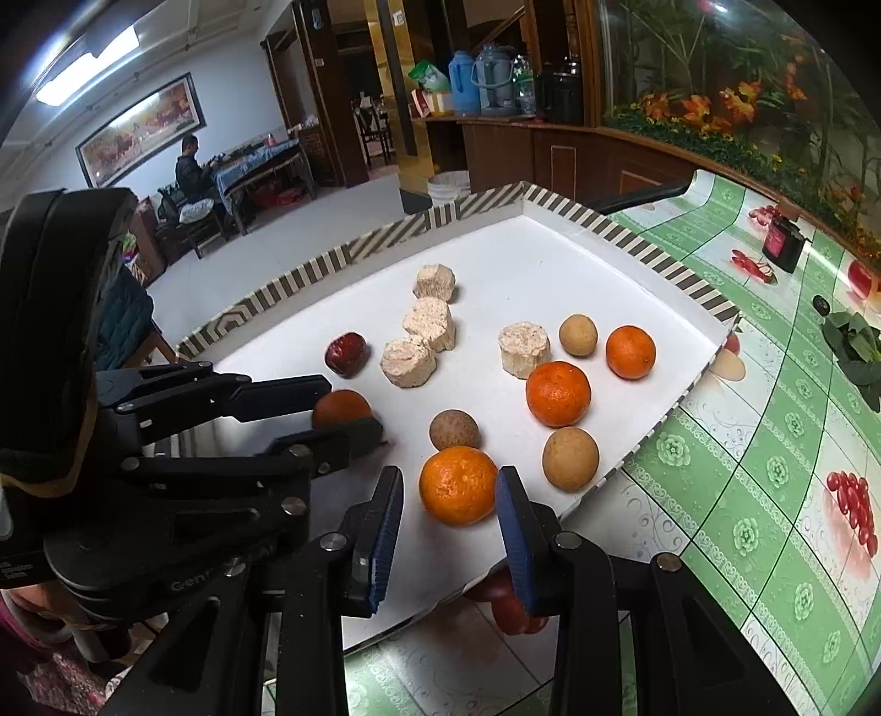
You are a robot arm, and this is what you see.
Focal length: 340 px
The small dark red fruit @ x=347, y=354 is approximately 0.023 m in width.
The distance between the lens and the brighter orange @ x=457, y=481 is 0.129 m.
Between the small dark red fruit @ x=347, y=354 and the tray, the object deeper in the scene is the tray.
